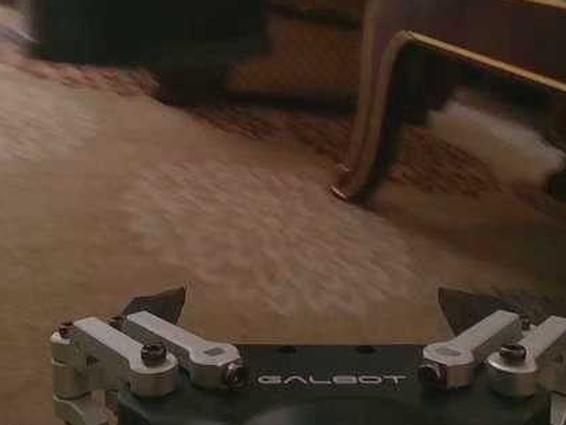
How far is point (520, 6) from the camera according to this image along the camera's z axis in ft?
2.05

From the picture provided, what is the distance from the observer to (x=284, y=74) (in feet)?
4.42

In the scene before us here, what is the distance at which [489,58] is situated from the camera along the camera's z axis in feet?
2.20

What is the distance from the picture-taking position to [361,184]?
3.049 feet
